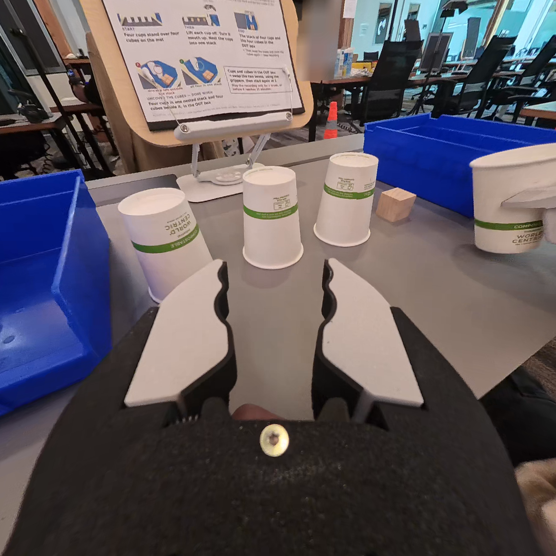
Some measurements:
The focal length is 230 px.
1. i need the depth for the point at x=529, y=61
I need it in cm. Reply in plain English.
From the lens, the point at x=529, y=61 is about 457.3 cm away.
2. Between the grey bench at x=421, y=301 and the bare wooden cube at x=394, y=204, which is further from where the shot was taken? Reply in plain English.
Between the bare wooden cube at x=394, y=204 and the grey bench at x=421, y=301, the greater distance from the camera belongs to the bare wooden cube.
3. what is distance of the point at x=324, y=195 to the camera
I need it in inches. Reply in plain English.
The range from the camera to the point at x=324, y=195 is 13.0 in.
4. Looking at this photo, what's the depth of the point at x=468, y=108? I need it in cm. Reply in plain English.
The point at x=468, y=108 appears at a camera distance of 289.5 cm.
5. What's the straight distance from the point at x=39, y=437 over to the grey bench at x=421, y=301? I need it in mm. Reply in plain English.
The 3D distance between the point at x=39, y=437 and the grey bench at x=421, y=301 comes to 370 mm.
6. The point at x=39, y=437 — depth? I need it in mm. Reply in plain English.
The distance from the camera to the point at x=39, y=437 is 179 mm.
